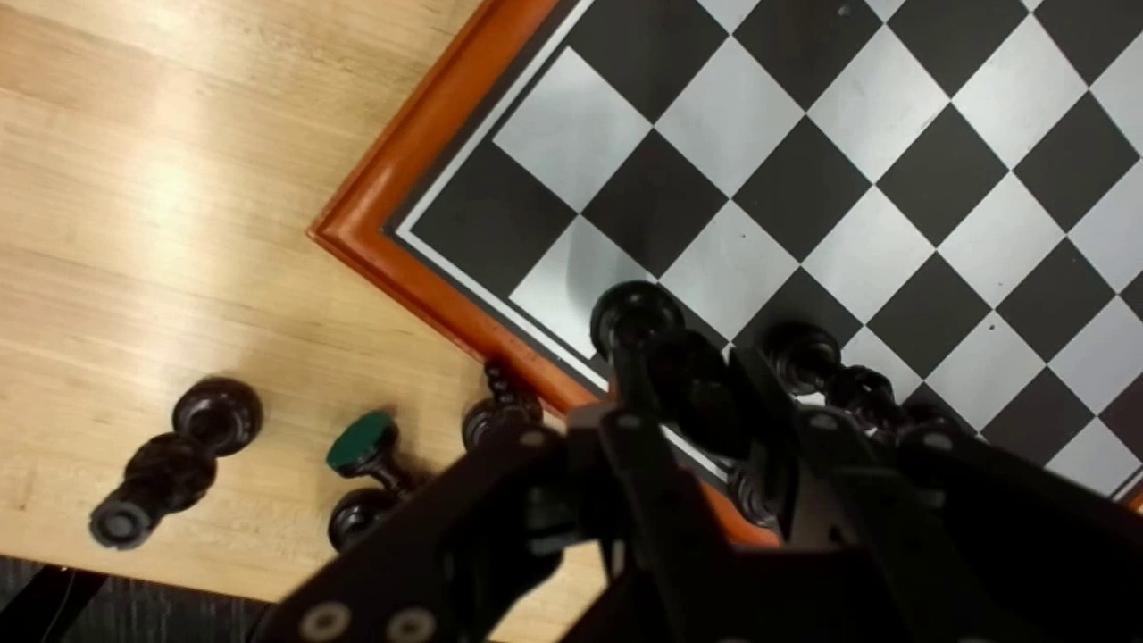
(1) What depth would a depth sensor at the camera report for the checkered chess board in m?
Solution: approximately 0.251 m
